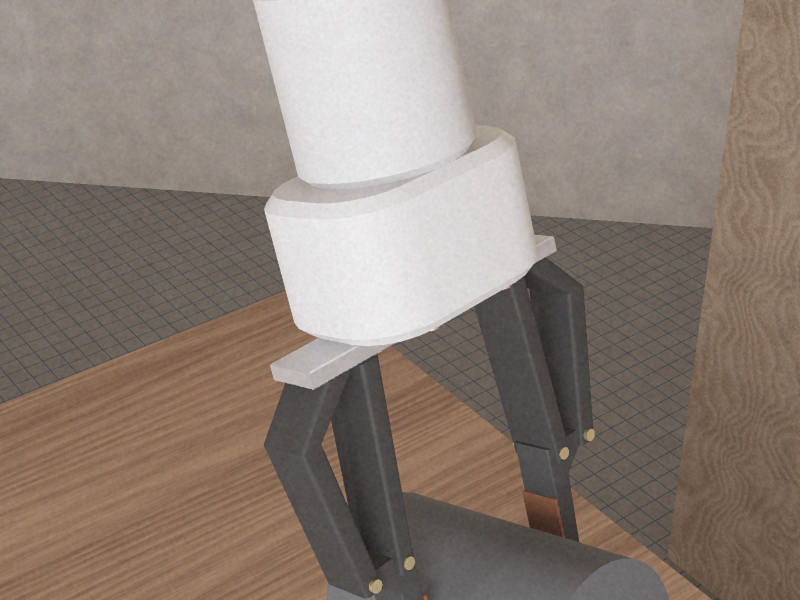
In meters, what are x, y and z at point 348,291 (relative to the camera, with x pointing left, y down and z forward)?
(0.016, -0.003, 0.425)

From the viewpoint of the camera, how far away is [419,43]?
415mm

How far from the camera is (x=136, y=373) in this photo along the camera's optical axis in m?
1.25

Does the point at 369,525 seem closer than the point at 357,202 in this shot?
No

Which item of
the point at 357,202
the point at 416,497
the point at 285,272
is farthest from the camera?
the point at 416,497

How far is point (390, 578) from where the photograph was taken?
0.46 metres

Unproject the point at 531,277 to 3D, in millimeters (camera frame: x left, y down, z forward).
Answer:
(-46, -8, 495)

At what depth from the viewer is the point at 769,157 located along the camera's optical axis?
169.6cm

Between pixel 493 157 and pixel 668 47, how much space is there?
7.876ft

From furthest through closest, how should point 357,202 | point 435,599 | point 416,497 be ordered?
point 416,497 > point 435,599 > point 357,202

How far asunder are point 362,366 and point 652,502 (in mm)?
1889

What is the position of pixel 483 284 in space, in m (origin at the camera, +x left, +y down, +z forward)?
(-0.026, -0.005, 0.443)

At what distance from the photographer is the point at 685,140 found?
2.85m

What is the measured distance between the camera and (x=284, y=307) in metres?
1.34

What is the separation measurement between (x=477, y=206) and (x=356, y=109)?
0.167 ft

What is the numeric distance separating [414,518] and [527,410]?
0.06 metres

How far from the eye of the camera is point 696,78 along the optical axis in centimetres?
277.4

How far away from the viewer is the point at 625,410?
2.45 metres

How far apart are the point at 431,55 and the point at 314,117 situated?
40mm

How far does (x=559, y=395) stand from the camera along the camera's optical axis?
1.701 feet

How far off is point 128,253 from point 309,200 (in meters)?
2.52

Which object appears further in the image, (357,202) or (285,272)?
(285,272)
